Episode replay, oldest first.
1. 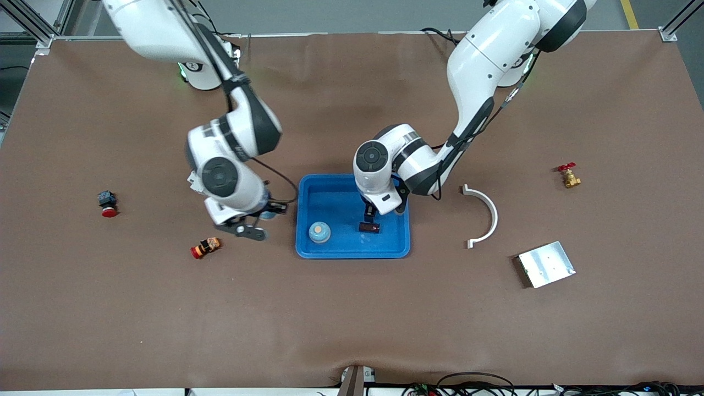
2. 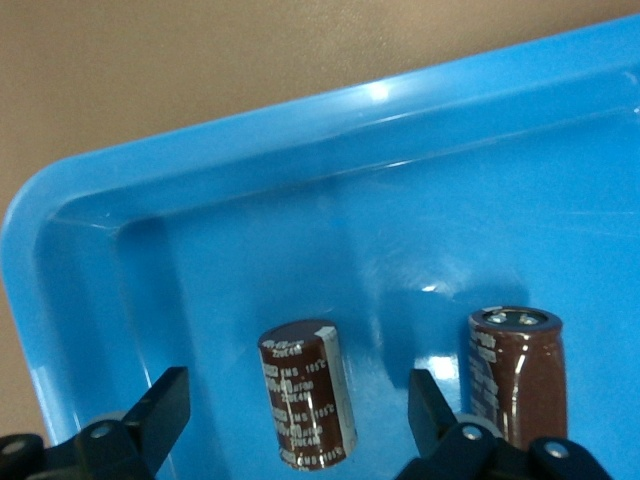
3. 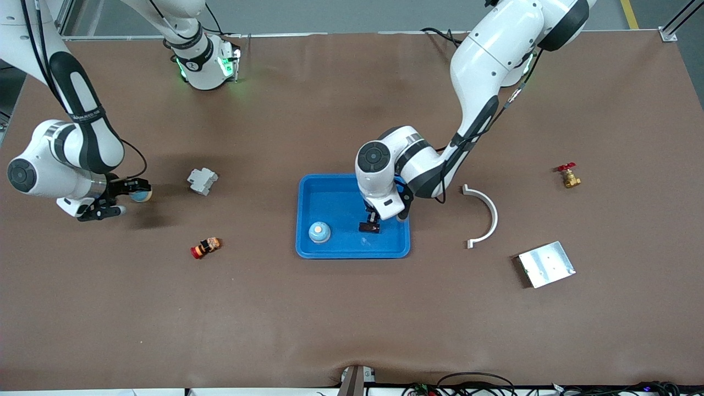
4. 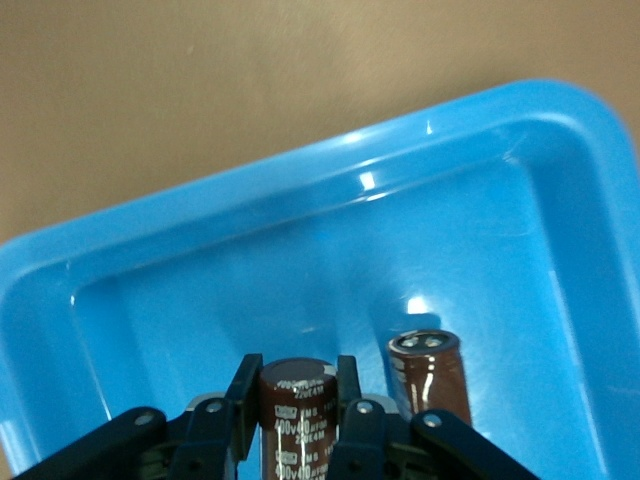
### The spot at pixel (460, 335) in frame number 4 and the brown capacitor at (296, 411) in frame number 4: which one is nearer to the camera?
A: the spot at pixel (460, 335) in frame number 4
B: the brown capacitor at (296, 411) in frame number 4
B

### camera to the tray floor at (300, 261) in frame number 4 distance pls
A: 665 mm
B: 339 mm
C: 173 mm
C

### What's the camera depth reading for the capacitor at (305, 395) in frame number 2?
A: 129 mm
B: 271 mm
A

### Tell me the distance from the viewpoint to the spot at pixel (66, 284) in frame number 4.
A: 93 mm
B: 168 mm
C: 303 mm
B

